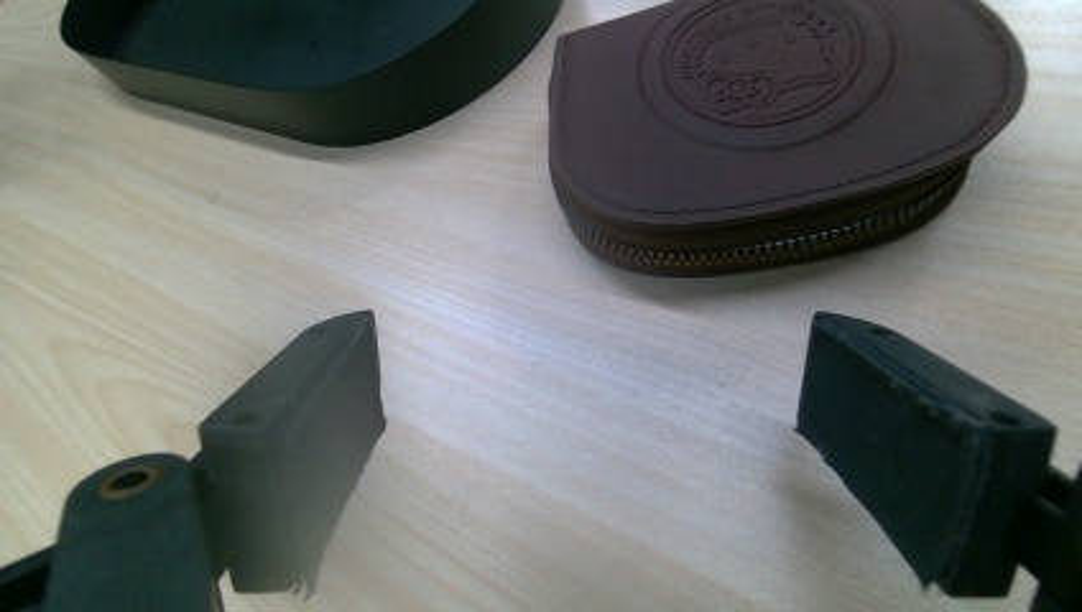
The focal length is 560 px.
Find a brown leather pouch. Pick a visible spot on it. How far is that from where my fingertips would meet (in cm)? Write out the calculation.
Where the fingertips would meet: at (584, 337), depth ≈ 11.2 cm
Brown leather pouch: at (771, 128), depth ≈ 12.9 cm
Forward = object depth − fingertip depth = 12.9 − 11.2 = 1.7 cm
Right of the fingertips ≈ 4.5 cm
Down from the fingertips ≈ -4.8 cm
Total distance = √(forward² + right² + down²) = √(1.7² + 4.5² + (-4.8)²) = 6.8 cm
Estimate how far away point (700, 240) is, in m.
0.129
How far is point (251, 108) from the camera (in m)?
0.220
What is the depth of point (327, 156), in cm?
21.7
